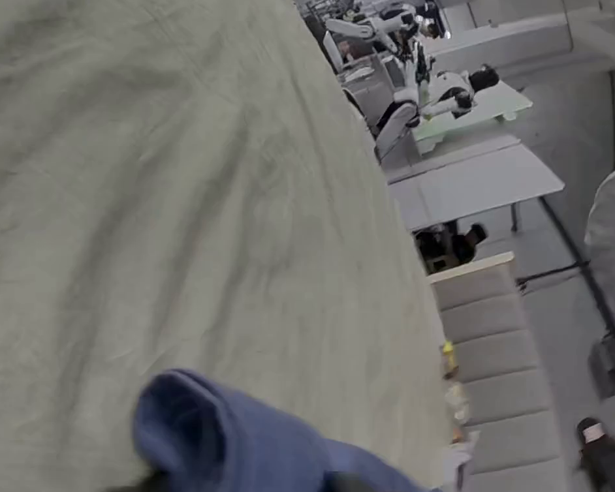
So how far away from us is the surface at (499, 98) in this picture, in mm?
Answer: Around 3870 mm
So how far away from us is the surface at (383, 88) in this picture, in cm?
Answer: Around 386.2 cm
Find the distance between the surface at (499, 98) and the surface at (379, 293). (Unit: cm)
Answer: Around 439.7 cm
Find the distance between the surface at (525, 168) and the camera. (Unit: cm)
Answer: Around 308.2 cm
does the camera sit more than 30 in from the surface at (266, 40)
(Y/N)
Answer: N
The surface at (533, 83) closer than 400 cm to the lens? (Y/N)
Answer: N
